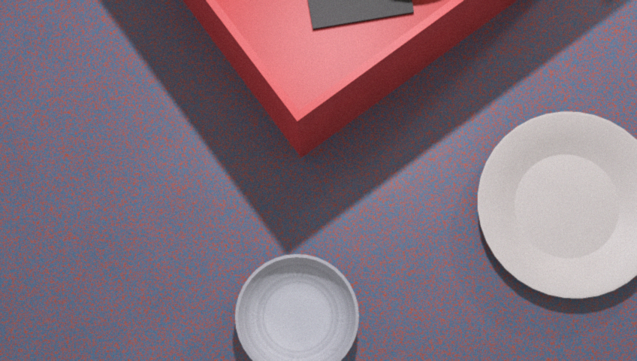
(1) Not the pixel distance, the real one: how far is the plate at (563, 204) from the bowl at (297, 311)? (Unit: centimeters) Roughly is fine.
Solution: 28 cm.
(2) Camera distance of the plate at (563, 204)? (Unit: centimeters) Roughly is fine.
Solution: 96 cm.
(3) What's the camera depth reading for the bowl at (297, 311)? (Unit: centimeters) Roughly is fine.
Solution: 95 cm.
